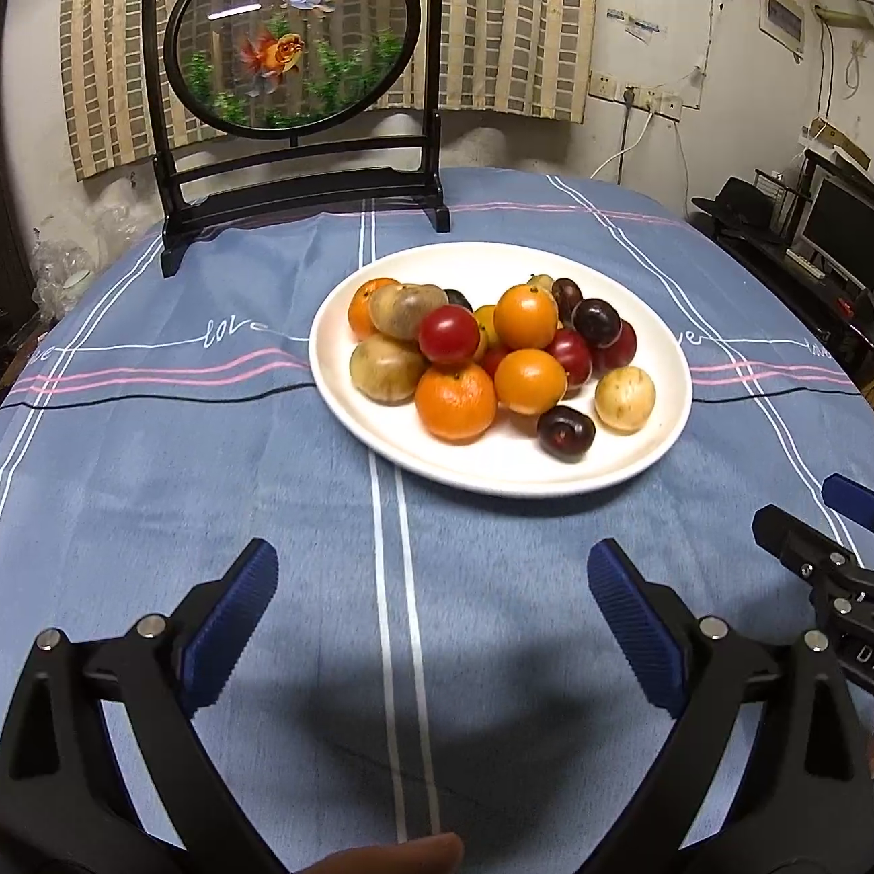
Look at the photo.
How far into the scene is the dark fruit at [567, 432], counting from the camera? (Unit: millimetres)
Approximately 209 millimetres.
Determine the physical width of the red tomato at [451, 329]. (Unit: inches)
Approximately 1.2 inches.
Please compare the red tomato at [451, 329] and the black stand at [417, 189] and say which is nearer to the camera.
The red tomato.
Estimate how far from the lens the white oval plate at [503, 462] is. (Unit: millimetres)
Approximately 221 millimetres.
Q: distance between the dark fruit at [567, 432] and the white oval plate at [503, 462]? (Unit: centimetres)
Approximately 3.8 centimetres.
